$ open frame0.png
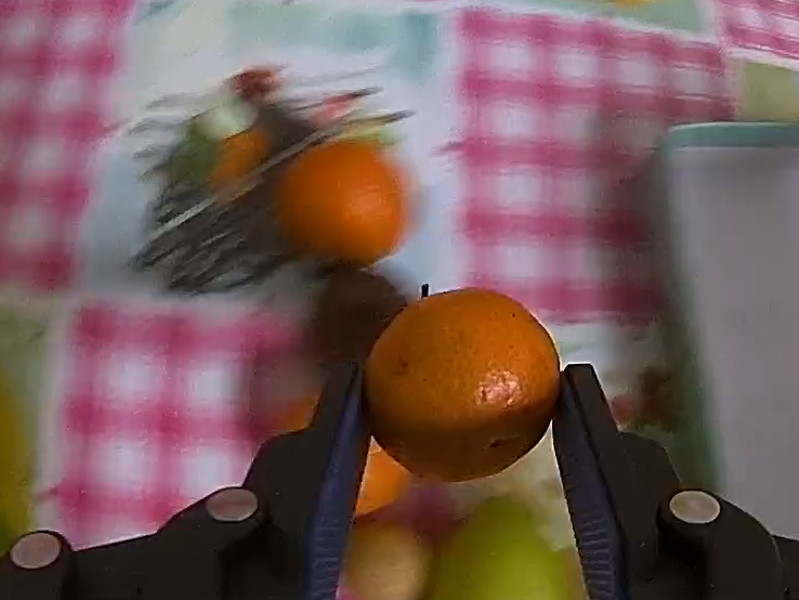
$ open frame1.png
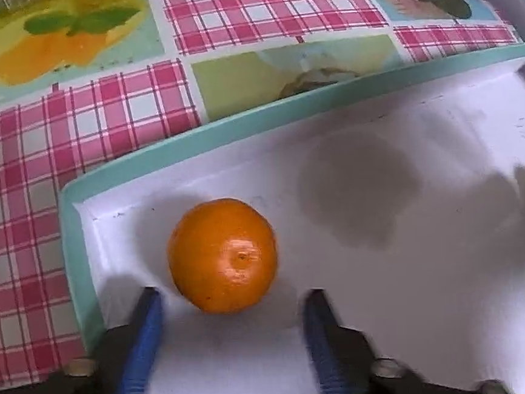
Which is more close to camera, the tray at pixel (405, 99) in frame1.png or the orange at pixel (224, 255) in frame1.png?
The orange.
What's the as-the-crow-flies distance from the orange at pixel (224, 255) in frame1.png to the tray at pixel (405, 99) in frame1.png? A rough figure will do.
124 millimetres.
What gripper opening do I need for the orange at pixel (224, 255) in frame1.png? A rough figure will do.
34 millimetres.
